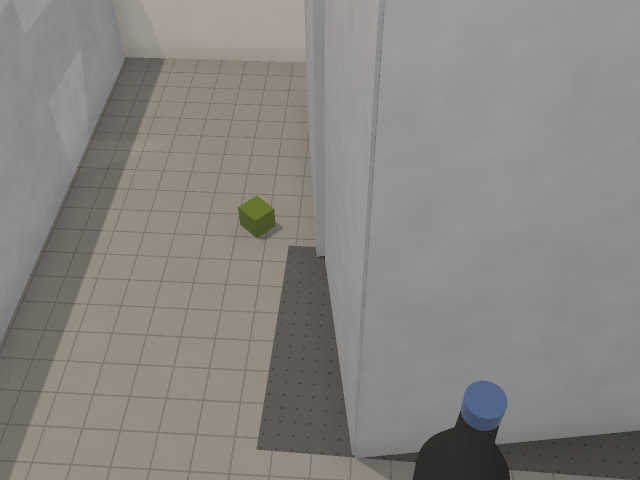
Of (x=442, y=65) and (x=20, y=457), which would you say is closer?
(x=442, y=65)

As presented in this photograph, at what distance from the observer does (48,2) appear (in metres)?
0.99

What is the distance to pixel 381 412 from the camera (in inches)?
28.26

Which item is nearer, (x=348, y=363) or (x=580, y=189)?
(x=580, y=189)

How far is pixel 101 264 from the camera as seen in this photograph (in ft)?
3.22

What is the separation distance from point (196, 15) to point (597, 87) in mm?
943

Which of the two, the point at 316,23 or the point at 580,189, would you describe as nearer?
the point at 580,189

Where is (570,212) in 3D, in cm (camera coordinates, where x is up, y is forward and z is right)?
(2.0, 52.6, 18.4)

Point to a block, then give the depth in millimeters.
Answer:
(256, 216), 989 millimeters

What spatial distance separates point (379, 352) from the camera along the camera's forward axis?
637mm

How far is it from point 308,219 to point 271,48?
41.0cm

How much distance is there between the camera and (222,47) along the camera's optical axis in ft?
4.24

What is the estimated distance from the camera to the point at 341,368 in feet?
2.77

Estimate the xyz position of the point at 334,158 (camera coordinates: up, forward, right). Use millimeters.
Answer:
(82, 723, 15)

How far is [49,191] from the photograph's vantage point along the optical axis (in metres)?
1.02

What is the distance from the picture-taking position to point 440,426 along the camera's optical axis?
2.469 feet

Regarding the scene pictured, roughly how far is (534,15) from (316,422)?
548 millimetres

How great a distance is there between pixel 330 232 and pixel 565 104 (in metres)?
0.43
